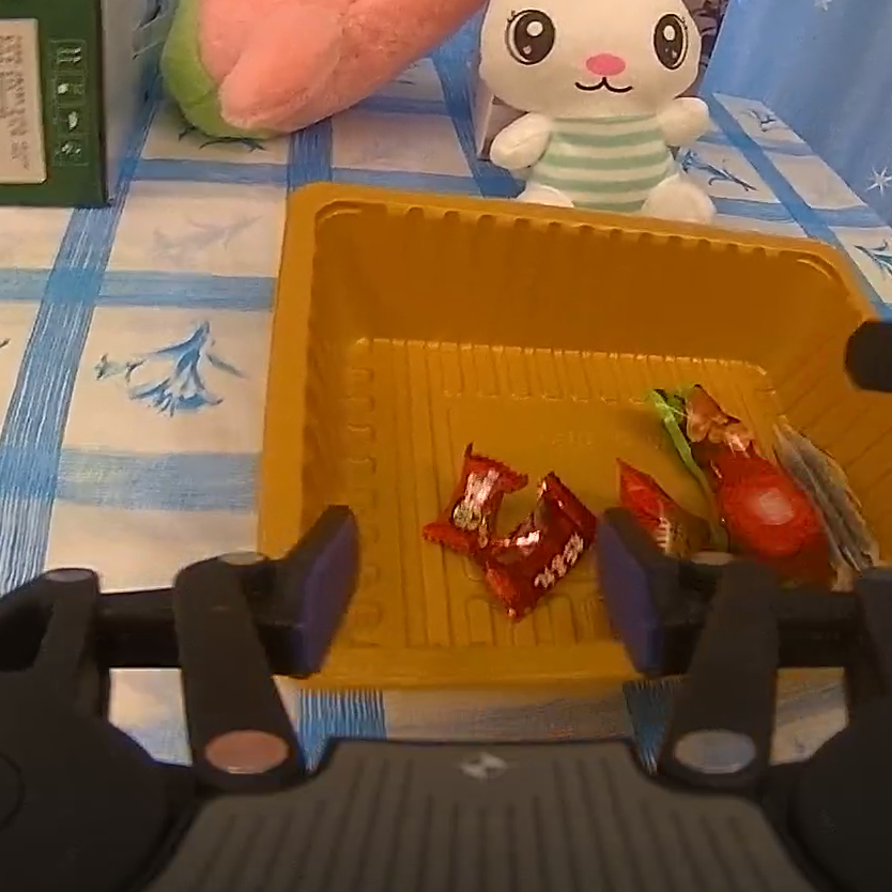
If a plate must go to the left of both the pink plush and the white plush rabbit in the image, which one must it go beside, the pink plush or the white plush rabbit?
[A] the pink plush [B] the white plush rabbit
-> A
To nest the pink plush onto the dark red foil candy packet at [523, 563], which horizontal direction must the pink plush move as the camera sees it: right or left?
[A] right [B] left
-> A
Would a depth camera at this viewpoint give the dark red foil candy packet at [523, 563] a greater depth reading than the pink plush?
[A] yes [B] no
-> B
